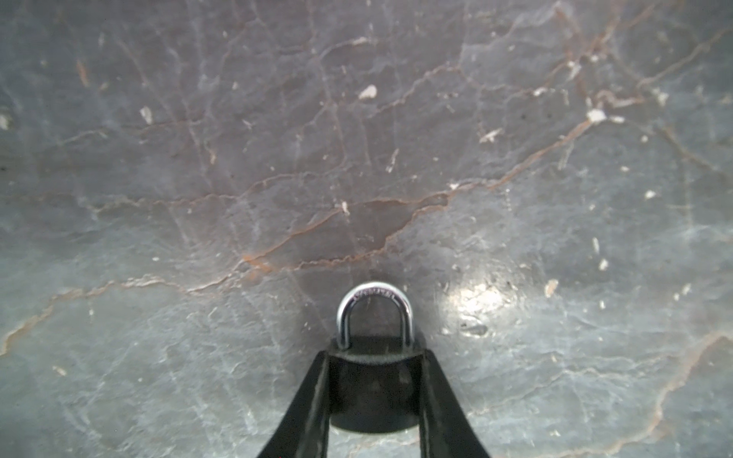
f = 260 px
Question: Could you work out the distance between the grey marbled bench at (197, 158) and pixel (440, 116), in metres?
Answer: approx. 0.080 metres

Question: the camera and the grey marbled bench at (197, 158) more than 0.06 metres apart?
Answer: yes

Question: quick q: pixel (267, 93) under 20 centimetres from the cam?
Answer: yes

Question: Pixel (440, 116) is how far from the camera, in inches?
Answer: approx. 3.2 inches

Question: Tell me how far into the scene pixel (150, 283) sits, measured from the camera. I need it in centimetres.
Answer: approx. 9.3 centimetres

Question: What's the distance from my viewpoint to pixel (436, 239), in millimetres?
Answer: approx. 89 millimetres

